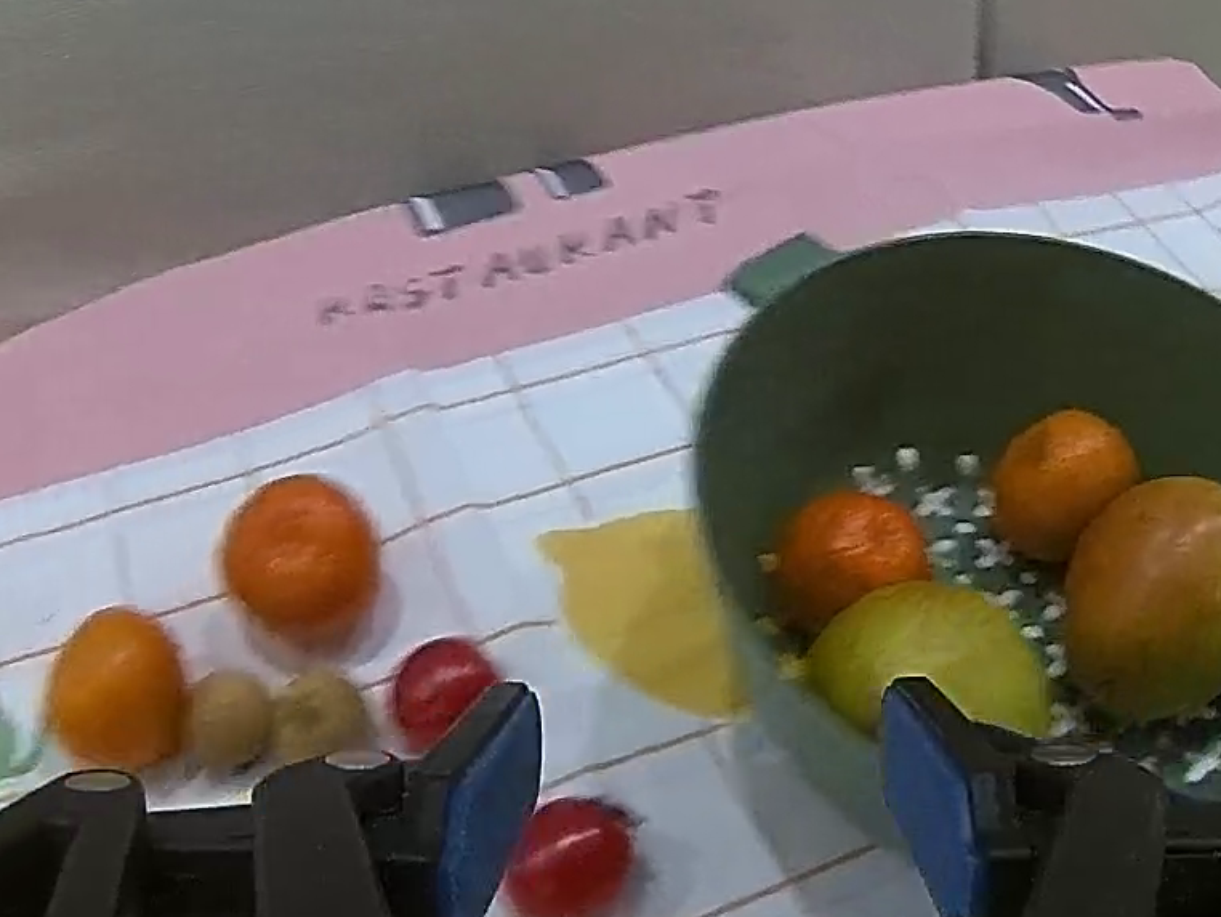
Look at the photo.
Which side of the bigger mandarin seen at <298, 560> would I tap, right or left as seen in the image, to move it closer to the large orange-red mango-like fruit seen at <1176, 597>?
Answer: left
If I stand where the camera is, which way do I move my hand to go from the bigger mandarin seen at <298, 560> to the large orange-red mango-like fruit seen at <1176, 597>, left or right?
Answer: right
